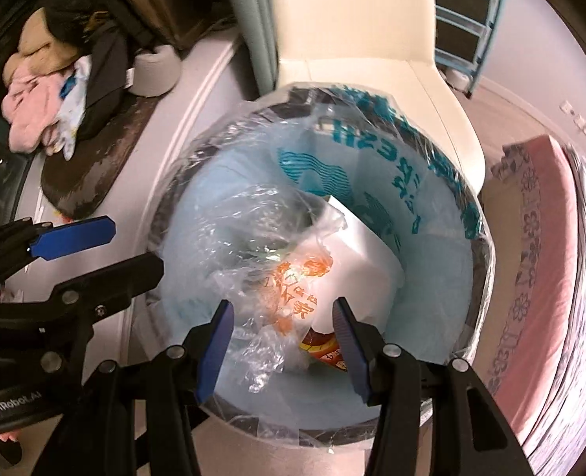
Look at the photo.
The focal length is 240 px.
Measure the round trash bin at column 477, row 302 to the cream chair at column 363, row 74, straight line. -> 537 mm
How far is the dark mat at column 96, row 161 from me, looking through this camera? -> 277 mm
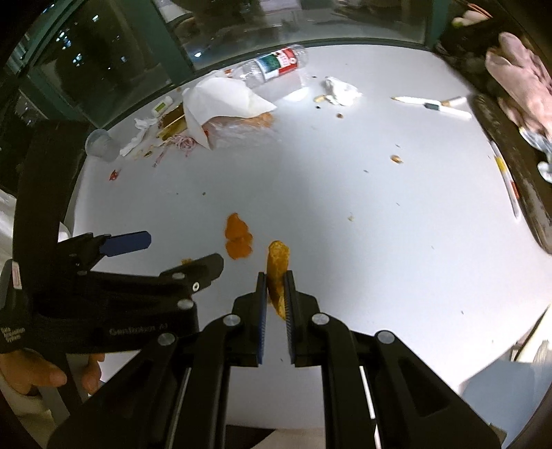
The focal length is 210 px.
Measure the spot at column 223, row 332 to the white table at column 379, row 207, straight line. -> 239 mm
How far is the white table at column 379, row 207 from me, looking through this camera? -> 243 mm
